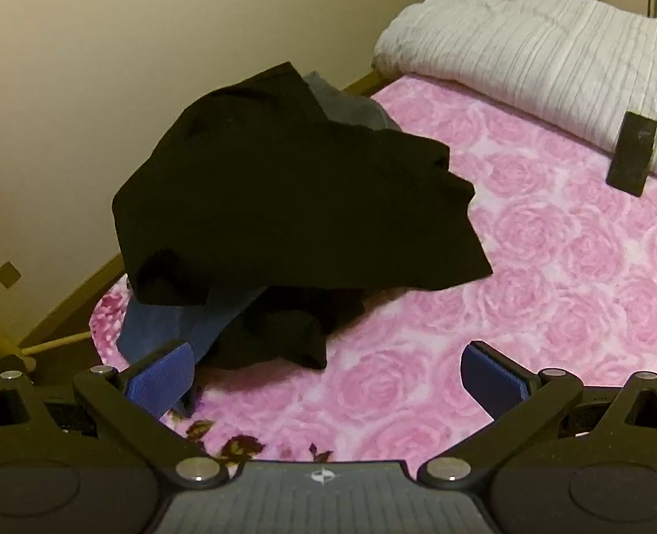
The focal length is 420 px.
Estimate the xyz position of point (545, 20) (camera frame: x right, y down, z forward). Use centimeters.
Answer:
(45.0, -50.6, 68.3)

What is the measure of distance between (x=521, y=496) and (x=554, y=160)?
0.71 meters

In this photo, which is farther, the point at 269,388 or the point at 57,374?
the point at 57,374

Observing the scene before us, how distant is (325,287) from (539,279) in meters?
0.30

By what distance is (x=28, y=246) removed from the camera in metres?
1.09

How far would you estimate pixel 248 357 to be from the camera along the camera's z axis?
44.1 centimetres

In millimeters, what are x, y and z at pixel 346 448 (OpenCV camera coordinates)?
(19, 197, 430)

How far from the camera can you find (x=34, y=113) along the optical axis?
3.075ft

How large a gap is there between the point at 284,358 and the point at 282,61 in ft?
4.27

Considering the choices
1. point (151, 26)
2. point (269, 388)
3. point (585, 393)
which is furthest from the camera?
point (151, 26)

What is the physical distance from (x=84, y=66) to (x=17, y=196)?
0.43 m

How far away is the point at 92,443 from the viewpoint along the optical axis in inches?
2.32

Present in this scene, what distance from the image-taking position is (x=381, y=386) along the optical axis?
469 mm

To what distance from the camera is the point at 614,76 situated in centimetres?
57.6

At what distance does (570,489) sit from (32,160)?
1.36 metres

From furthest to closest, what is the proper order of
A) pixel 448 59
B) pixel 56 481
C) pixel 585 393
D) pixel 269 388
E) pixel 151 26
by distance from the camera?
pixel 151 26, pixel 448 59, pixel 269 388, pixel 585 393, pixel 56 481

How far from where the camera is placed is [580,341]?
44.5cm

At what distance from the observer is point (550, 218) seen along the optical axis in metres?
0.56

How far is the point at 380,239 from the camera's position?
0.48 meters

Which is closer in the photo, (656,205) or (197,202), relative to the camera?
(197,202)

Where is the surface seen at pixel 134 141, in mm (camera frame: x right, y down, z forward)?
(-624, -399, 1216)

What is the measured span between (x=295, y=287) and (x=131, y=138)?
1.07 meters

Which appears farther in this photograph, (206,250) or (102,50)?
(102,50)
